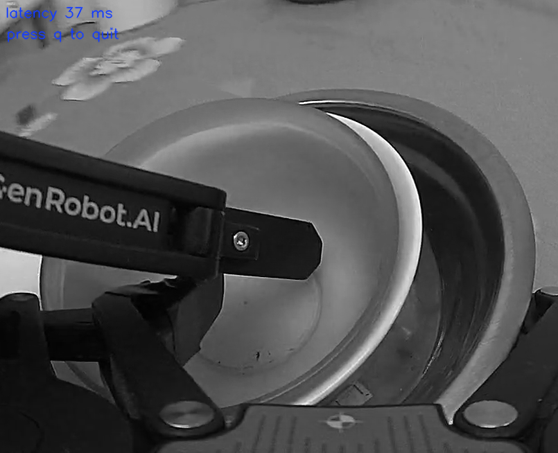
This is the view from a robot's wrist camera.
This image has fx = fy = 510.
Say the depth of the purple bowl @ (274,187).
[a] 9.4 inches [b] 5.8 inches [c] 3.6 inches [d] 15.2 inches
b
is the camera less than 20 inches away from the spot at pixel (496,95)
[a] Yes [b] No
a
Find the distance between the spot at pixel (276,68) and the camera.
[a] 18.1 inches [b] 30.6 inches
a
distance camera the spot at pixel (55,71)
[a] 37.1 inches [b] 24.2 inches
b
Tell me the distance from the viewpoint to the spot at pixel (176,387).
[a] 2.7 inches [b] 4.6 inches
a
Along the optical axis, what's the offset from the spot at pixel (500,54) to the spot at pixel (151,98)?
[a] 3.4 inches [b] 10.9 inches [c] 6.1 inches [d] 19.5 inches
a
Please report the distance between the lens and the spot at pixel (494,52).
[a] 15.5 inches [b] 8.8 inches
a
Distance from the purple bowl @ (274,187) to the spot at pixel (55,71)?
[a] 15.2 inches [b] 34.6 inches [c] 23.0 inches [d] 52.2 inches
c
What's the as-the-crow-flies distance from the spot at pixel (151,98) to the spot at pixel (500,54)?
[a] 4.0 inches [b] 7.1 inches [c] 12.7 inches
c
